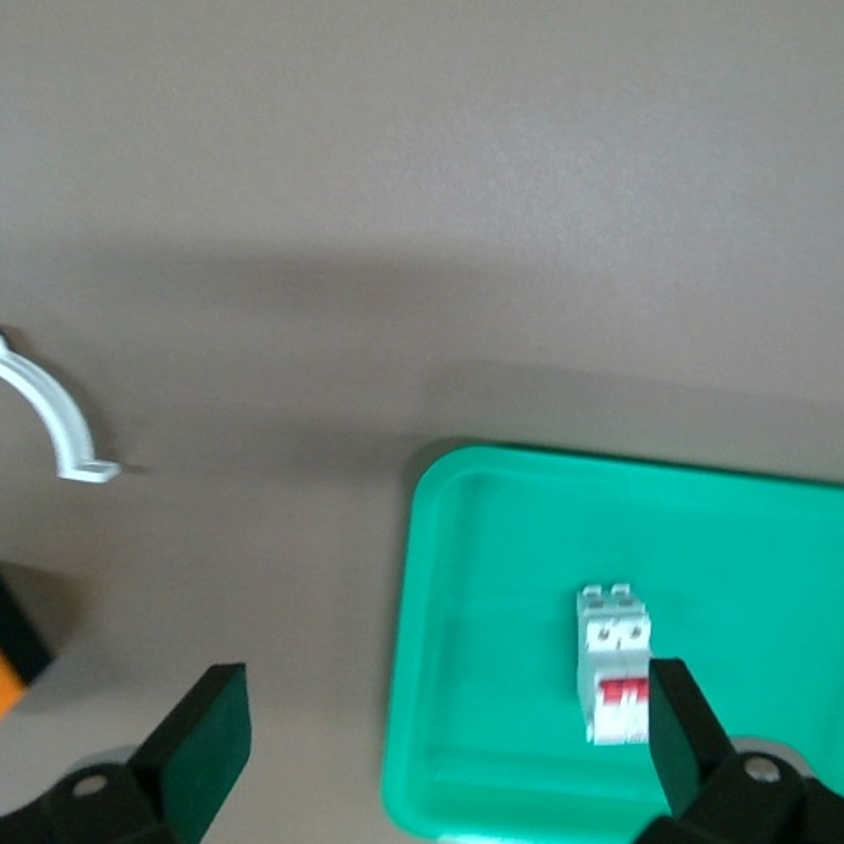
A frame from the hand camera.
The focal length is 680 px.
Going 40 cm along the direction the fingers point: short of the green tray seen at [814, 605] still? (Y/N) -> N
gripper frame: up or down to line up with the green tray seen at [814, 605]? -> down
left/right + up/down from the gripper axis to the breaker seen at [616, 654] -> right 8.0 cm, down 8.9 cm
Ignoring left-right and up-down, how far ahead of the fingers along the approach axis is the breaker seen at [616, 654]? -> about 19.6 cm
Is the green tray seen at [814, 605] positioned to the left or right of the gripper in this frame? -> right
